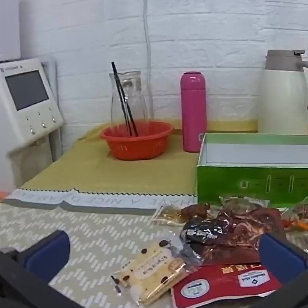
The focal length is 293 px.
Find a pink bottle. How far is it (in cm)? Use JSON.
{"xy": [193, 110], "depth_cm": 71.2}
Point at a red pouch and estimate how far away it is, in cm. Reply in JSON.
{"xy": [226, 286], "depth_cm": 26.1}
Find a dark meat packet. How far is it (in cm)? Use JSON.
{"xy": [236, 231], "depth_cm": 33.6}
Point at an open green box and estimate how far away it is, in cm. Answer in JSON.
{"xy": [279, 178], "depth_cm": 42.5}
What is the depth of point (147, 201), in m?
0.49
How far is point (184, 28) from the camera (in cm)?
72.8
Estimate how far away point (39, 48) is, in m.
0.80
